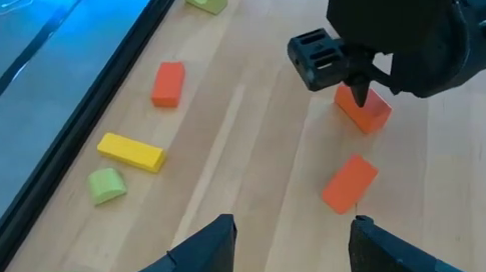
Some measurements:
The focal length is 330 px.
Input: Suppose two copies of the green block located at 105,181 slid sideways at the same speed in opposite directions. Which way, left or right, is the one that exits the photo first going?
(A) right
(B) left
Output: B
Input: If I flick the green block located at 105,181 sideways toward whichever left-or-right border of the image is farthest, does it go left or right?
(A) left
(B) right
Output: B
